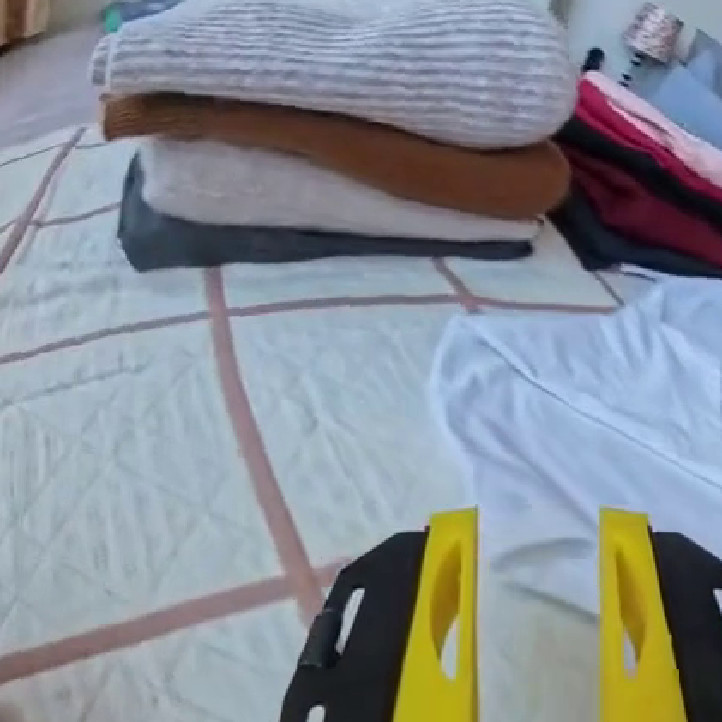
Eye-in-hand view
How far is it from the surface at column 393, row 132 over to the surface at column 522, row 373?
A. 194 millimetres
B. 346 millimetres
A

distance camera the surface at column 638, row 237
A. 476 millimetres
B. 328 millimetres
A

Say which is more distant from the camera: the surface at column 215, row 146 or the surface at column 338, row 220.
A. the surface at column 338, row 220
B. the surface at column 215, row 146
A

If you stretched a string from the surface at column 314, row 362 straight to the surface at column 338, row 220, how long would it be?
A. 124 millimetres
B. 954 millimetres
C. 244 millimetres
D. 483 millimetres
A

I'd like the distance from the camera to the surface at column 522, row 373.
A. 913 millimetres
B. 652 millimetres
C. 466 millimetres
D. 333 millimetres
D

Distance of the surface at column 314, row 362 from the lens?
A. 72 millimetres
B. 666 millimetres
C. 151 millimetres
D. 317 millimetres
D

what depth is the surface at column 393, row 132 at
A. 160 millimetres
B. 338 millimetres
B

How far away does the surface at column 642, row 374 sit from the point where this was shot?
A. 214 millimetres
B. 360 millimetres
C. 1020 millimetres
D. 606 millimetres
B

